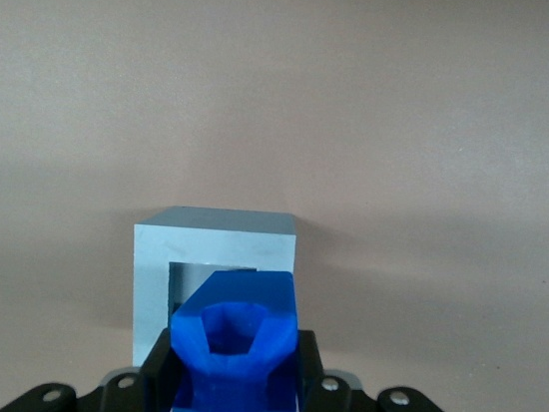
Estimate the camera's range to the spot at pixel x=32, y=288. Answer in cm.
29.5 centimeters

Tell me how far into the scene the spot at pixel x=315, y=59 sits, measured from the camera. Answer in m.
0.272 meters

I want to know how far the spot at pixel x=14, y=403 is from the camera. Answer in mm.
94 millimeters

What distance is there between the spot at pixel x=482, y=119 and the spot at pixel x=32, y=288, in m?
0.363 meters

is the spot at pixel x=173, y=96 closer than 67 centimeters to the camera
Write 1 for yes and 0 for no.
1

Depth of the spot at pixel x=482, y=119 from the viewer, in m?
0.277 meters

